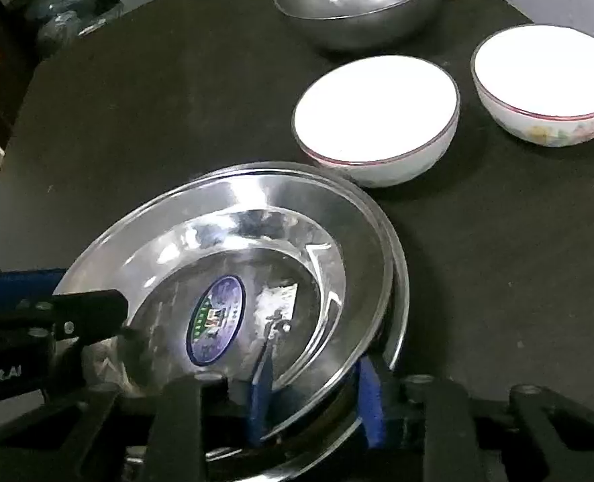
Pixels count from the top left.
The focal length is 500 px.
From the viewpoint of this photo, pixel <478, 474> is 6.1 centimeters away.
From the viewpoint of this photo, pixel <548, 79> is 22.1 centimeters away.
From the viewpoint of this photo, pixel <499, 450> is 8.0 centimeters away.
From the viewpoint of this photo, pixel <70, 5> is 144.4 centimeters away.
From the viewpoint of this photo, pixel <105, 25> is 56.1 centimeters away.
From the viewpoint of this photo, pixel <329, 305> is 17.7 centimeters away.
